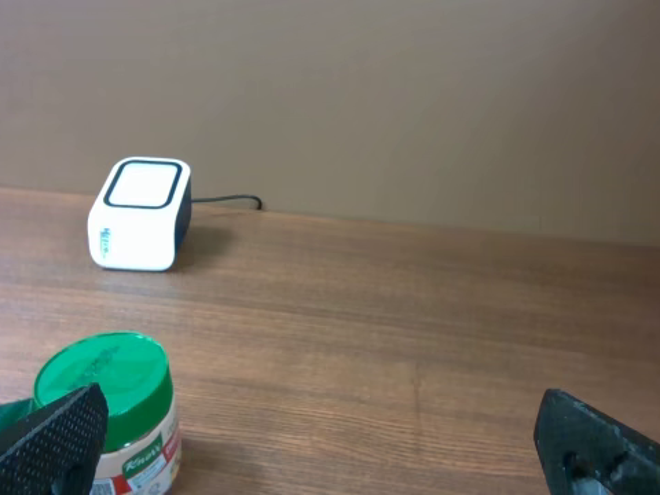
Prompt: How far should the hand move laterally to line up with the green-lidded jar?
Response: Left 111 mm.

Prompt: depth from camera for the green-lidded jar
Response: 237 mm.

